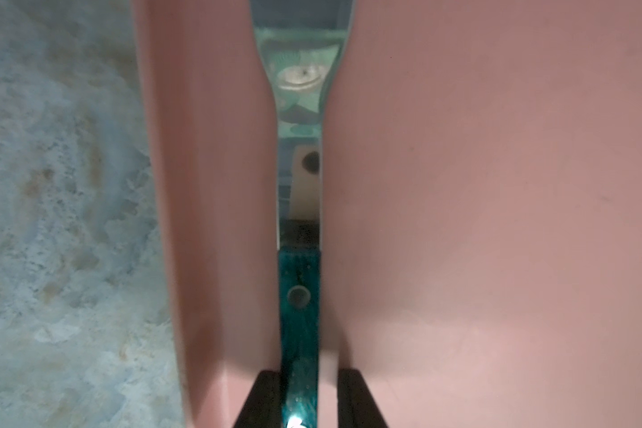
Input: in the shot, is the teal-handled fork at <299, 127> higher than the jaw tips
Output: yes
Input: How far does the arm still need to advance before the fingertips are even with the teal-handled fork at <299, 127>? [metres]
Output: 0.014m
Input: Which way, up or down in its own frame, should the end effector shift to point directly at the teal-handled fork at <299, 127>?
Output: up
